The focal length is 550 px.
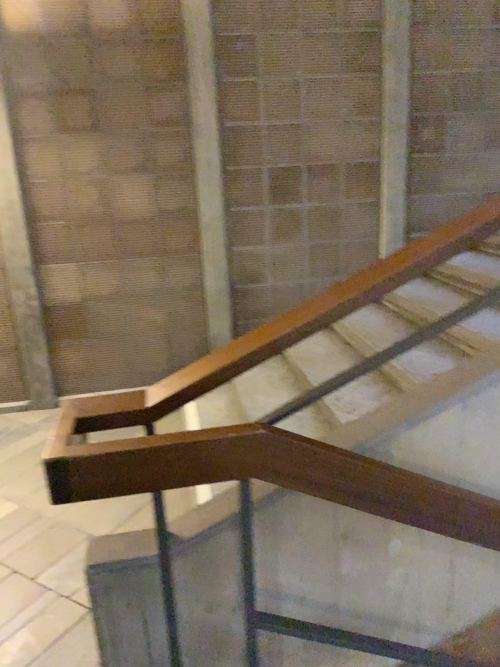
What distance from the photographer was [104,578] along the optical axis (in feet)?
4.84

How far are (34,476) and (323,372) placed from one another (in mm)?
1592

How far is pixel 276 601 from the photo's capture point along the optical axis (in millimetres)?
1553

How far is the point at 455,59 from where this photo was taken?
348 cm

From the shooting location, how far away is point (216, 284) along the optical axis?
365cm

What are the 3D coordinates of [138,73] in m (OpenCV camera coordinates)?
(-0.65, -1.48, 3.24)

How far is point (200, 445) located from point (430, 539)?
76cm

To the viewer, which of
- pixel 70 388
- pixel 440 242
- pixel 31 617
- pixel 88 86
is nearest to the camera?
pixel 440 242

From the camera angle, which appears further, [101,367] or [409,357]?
[101,367]

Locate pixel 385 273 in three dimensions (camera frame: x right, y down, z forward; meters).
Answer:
(0.33, -0.13, 1.35)

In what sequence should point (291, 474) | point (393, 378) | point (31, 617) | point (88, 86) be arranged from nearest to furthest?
point (291, 474)
point (31, 617)
point (393, 378)
point (88, 86)

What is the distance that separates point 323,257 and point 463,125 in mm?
1236

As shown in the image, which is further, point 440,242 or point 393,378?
point 393,378

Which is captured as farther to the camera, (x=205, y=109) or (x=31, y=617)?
(x=205, y=109)

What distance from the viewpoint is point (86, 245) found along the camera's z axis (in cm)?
347

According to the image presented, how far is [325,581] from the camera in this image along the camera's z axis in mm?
1601

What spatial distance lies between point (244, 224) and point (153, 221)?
584 mm

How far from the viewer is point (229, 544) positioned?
4.75 ft

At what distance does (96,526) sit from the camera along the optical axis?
240cm

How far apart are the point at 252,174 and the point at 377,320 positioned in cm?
121

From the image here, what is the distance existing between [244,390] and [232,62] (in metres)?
1.96

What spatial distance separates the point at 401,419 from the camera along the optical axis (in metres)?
1.50

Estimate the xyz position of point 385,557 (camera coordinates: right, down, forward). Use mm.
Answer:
(390, 661, 1582)
